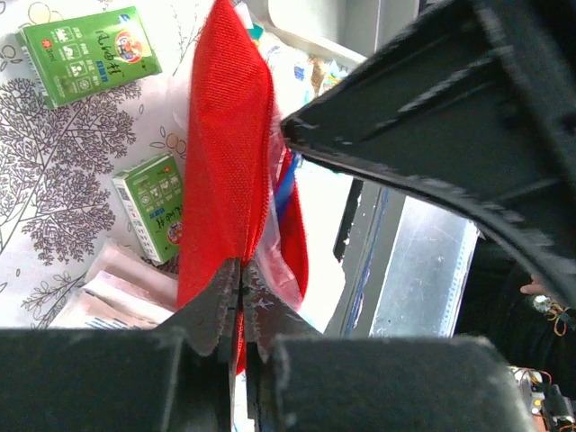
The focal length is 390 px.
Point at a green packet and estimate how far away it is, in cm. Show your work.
Position in the image: (88, 53)
Edges: (32, 70), (144, 32)
Apparent span = √((144 − 32)² + (70 − 32)²) = 118 px
Real span ≈ 5.8 cm
Distance = focal length × real span ÷ apparent span = 390 × 5.8 ÷ 118 = 19.2 cm
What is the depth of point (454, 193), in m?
0.119
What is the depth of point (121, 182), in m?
0.217
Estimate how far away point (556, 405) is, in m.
0.698
